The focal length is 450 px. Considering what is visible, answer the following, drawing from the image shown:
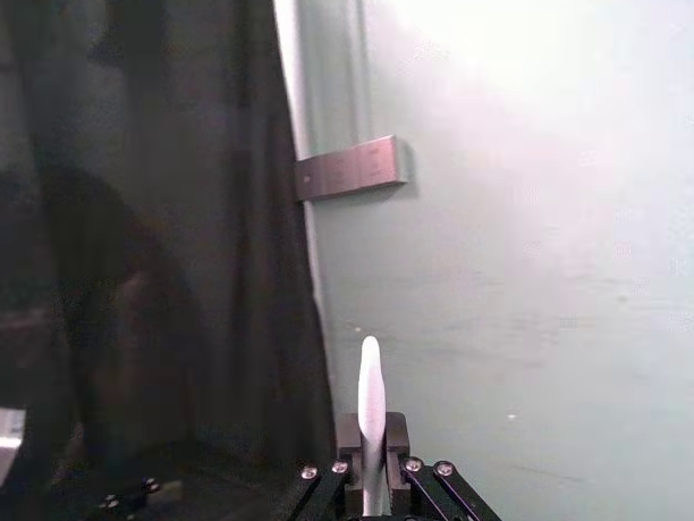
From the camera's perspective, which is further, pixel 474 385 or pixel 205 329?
pixel 205 329

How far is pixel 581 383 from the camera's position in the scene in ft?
2.33

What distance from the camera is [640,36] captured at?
0.63 metres

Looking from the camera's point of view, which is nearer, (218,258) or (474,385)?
(474,385)

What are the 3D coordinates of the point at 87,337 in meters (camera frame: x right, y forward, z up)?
(-0.472, 0.801, -0.140)

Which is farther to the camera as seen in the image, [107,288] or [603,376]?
[107,288]

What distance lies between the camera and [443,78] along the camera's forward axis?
0.80 metres

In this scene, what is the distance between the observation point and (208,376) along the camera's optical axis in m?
0.94

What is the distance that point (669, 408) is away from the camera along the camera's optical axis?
0.64 meters

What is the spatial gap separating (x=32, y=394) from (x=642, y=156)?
3.392 ft

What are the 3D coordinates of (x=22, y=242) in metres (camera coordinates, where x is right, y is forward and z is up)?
(-0.539, 0.726, 0.030)

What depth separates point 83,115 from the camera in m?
0.80

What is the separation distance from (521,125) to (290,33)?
562 millimetres

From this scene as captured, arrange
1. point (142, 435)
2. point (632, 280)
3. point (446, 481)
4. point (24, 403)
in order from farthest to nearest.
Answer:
point (142, 435), point (24, 403), point (632, 280), point (446, 481)

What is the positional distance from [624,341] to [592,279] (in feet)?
0.33

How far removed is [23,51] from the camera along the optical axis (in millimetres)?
741

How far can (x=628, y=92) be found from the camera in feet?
2.10

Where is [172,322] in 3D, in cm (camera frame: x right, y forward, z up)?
(-35.2, 89.7, -12.6)

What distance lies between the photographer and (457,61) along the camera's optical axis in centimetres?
78.6

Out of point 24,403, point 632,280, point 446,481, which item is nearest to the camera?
point 446,481

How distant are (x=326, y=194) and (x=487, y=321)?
415 millimetres

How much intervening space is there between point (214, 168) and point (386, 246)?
1.292 ft

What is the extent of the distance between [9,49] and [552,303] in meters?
0.99
